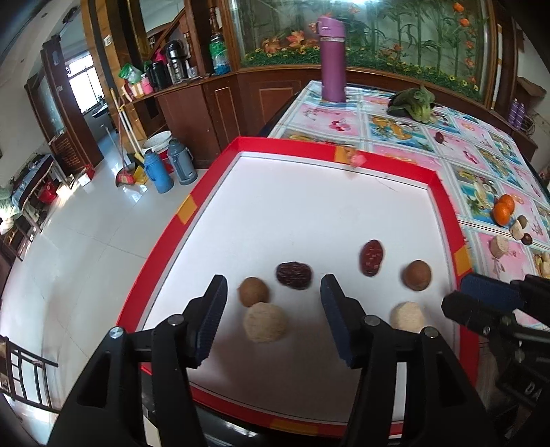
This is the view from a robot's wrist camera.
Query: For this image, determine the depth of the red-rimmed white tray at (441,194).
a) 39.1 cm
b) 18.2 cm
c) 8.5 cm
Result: b)
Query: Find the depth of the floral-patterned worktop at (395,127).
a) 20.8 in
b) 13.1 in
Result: b)
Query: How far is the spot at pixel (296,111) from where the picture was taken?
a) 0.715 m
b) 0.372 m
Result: b)
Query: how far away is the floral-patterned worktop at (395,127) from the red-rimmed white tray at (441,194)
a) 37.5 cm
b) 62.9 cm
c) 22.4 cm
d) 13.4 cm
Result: c)
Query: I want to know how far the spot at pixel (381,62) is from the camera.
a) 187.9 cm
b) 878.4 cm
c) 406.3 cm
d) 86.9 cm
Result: d)
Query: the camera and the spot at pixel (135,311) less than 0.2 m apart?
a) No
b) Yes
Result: b)
